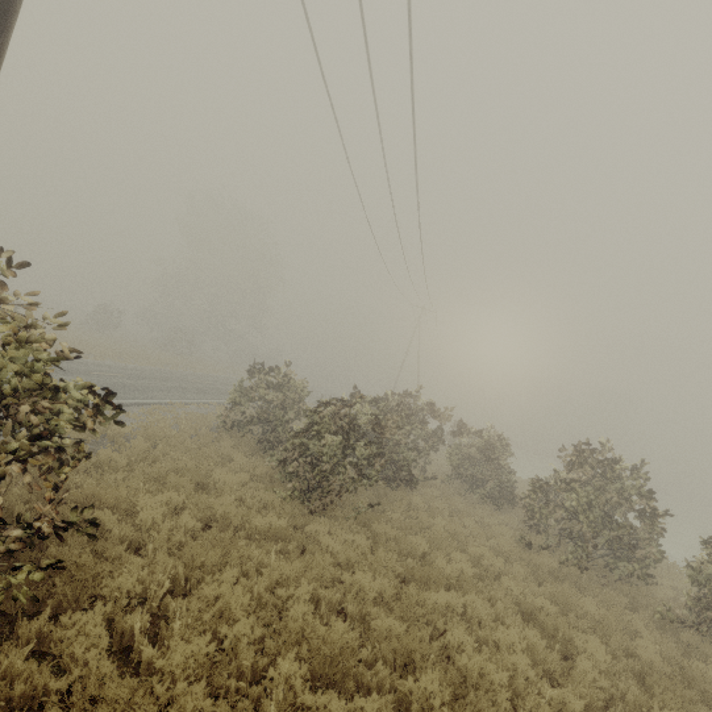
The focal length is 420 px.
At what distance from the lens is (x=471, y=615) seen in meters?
7.08

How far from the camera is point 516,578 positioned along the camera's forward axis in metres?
8.84

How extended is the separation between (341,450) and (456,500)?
21.5 ft

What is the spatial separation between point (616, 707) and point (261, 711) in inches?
208

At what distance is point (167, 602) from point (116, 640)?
856mm

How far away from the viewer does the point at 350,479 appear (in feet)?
33.2

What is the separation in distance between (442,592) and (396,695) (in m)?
2.33

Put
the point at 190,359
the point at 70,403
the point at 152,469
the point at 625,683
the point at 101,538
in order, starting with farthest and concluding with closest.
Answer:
the point at 190,359
the point at 152,469
the point at 625,683
the point at 101,538
the point at 70,403

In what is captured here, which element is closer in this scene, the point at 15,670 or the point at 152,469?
the point at 15,670

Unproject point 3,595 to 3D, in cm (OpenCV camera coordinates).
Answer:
(-358, 246, 431)

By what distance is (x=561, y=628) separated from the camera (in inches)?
269

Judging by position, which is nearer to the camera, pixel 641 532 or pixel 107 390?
pixel 107 390

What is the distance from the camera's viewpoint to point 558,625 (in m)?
6.87

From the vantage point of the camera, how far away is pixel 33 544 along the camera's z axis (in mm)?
5529

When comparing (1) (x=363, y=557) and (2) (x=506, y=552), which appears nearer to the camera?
(1) (x=363, y=557)

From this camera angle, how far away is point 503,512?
51.7 feet

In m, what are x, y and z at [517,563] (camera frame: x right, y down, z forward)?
(4.23, 5.46, 10.51)

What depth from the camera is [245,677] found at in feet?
15.0

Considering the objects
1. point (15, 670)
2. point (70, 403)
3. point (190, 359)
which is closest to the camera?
point (15, 670)

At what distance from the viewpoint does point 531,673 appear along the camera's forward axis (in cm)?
566

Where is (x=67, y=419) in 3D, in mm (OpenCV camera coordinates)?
(-3405, 774, 5110)

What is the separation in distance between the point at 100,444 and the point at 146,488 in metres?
3.17
